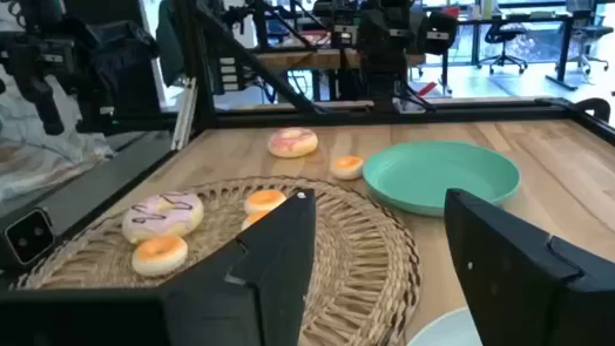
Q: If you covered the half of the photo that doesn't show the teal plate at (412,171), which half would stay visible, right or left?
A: right
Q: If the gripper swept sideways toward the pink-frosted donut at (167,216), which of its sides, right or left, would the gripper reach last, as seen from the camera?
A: left
